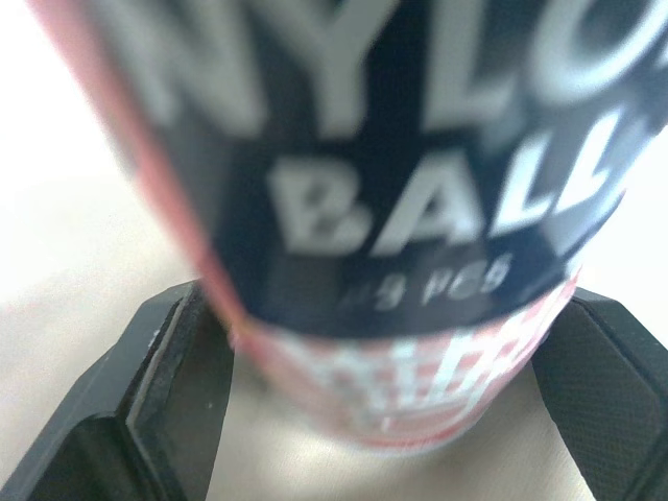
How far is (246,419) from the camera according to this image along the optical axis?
0.087 meters

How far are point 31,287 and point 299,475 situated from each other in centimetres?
8.2

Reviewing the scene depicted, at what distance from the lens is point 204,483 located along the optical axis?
0.069 m

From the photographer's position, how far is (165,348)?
0.064 metres

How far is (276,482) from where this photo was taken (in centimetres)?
8.1

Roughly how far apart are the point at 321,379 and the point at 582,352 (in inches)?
1.82

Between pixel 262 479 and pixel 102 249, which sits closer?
pixel 262 479

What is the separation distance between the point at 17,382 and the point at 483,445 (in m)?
0.102

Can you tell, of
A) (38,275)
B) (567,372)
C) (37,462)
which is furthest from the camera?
(38,275)

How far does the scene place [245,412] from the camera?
8.8 centimetres

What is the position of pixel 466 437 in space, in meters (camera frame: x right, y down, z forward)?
(0.026, 0.038, 0.083)

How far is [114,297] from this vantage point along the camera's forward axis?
0.335 feet

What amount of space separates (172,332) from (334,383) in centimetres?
2.7

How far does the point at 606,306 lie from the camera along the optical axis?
0.070 m

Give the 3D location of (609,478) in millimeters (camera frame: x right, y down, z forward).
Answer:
(44, 36, 65)

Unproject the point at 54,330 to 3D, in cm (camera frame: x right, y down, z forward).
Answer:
(-6.8, 1.9, 9.8)

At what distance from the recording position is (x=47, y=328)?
0.098 metres

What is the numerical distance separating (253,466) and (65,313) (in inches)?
2.36

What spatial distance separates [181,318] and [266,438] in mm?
34

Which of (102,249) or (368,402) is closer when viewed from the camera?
(368,402)

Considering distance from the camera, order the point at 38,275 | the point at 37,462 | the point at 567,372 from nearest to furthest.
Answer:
the point at 37,462 → the point at 567,372 → the point at 38,275

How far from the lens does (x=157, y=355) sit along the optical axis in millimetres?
63

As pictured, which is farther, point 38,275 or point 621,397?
point 38,275
